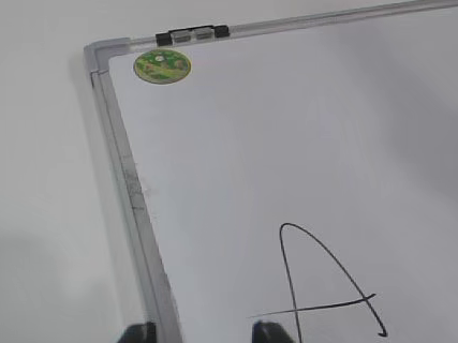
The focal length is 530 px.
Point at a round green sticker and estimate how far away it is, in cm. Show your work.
Position in the image: (159, 65)
Endpoints: (134, 66), (190, 66)
Size in the image = 190 − 134 = 56 px
True size ≈ 5.5 cm
Depth = focal length × true size ÷ size in the image = 530 × 5.5 ÷ 56 = 52.1 cm
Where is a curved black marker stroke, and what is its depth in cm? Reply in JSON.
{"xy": [295, 310], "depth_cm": 35.0}
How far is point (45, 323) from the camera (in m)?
0.344
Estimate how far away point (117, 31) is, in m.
0.563
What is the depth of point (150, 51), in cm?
53.8
